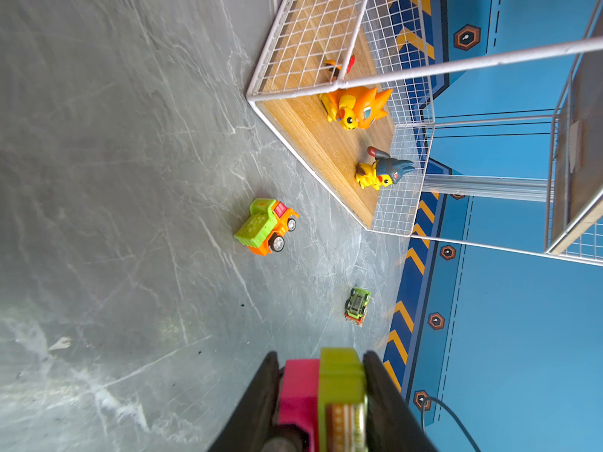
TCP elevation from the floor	12 centimeters
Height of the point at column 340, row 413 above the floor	14 centimeters
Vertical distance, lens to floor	17 centimeters
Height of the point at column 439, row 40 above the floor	6 centimeters
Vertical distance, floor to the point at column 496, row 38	15 centimeters
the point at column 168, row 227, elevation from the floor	0 centimeters
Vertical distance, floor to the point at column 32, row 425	0 centimeters
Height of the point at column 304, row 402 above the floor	13 centimeters
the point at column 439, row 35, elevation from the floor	6 centimeters
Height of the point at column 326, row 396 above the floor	14 centimeters
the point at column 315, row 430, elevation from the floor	13 centimeters
